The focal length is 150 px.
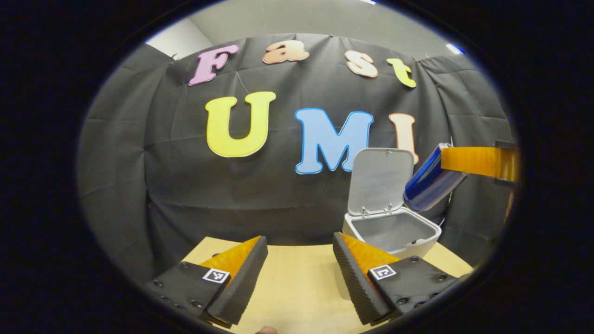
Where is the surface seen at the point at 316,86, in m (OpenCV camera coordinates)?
(0.095, -0.483, 0.631)

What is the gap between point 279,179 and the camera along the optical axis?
0.664 metres

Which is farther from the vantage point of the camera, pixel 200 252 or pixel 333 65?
pixel 333 65

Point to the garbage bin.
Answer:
(420,247)

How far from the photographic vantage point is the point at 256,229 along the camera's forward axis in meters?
0.683

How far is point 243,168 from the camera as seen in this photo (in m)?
0.654

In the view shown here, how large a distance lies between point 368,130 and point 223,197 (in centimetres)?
81.3

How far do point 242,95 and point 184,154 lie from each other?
0.465m

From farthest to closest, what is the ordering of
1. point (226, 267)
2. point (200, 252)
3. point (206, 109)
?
point (206, 109) > point (200, 252) > point (226, 267)

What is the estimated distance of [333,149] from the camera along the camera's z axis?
65.7 centimetres

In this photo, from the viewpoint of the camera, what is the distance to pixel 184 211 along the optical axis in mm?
658

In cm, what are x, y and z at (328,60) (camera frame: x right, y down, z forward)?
(18.2, -73.1, 61.6)

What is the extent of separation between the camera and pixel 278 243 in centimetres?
69.1

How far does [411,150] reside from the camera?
66.4 cm

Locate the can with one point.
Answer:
[429, 183]

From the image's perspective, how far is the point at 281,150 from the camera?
0.653m

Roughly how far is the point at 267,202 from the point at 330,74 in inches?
32.31

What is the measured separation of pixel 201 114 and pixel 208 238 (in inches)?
29.82

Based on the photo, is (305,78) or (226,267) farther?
(305,78)

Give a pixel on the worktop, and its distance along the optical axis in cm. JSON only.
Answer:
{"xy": [297, 283], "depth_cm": 37.3}
